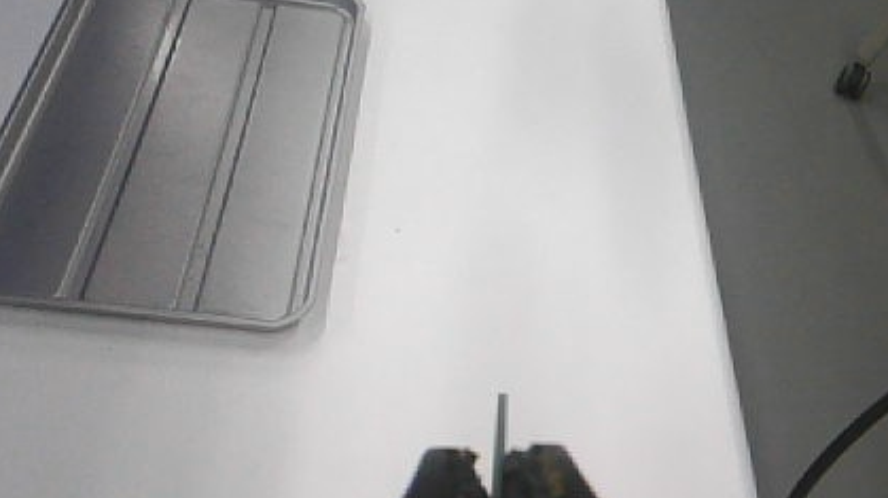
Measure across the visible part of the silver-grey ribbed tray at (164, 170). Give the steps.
True size ~ 15.0 cm
Opposite edges: (8, 121), (343, 173)
Apparent size = sqrt((343 - 8)**2 + (173 - 121)**2) = 339 px
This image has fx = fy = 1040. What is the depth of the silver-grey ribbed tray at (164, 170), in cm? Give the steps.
Distance from the camera = focal length * true size / apparent size = 1040 * 15.0 / 339 = 46.0 cm
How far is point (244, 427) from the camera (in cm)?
39.5
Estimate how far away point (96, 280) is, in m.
0.426
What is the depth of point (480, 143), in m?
0.522
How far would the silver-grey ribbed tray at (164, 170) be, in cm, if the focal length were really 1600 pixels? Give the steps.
Distance from the camera = focal length * true size / apparent size = 1600 * 15.0 / 339 = 70.8 cm
